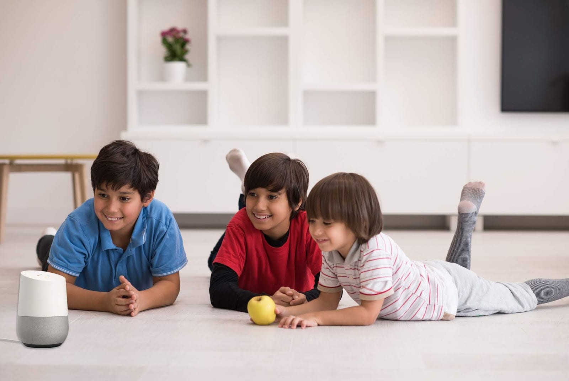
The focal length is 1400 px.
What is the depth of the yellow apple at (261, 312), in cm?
336.0
